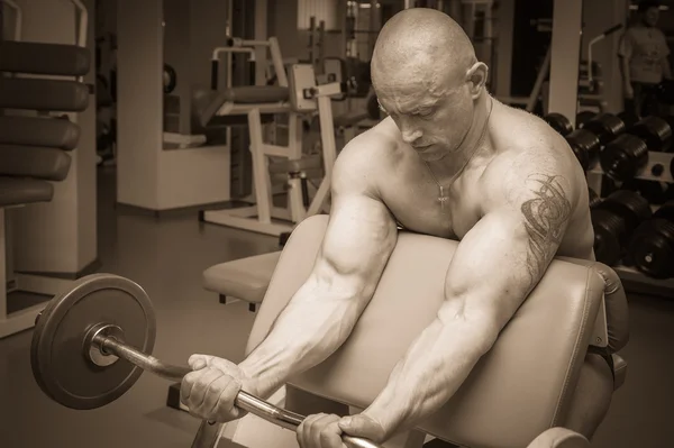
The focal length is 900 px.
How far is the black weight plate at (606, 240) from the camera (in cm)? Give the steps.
Opposite edges: (607, 209), (612, 266)
True size ~ 27.8 cm
Size in the image = sqrt((612 - 607)**2 + (266 - 209)**2) = 57 px
Distance from the camera = focal length * true size / size in the image = 900 * 27.8 / 57 = 438.9 cm
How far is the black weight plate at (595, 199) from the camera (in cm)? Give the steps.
Opposite edges: (589, 187), (591, 208)
True size ~ 11.4 cm
Size in the image = sqrt((591 - 589)**2 + (208 - 187)**2) = 21 px
Distance from the camera = focal length * true size / size in the image = 900 * 11.4 / 21 = 488.6 cm
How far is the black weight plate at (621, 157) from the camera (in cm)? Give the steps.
Opposite edges: (599, 157), (648, 157)
True size ~ 24.7 cm
Size in the image = 648 - 599 = 49 px
Distance from the camera = focal length * true size / size in the image = 900 * 24.7 / 49 = 453.7 cm
